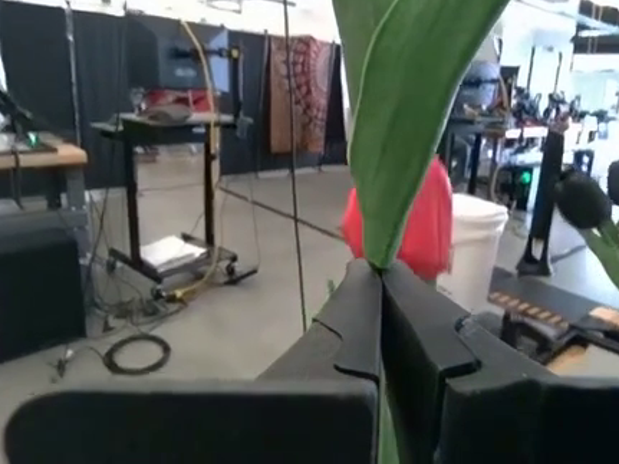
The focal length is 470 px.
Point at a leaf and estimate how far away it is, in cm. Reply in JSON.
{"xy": [434, 28], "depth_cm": 8.4}
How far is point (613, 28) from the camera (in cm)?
468.6
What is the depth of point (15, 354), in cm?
192.0
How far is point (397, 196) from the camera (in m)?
0.10
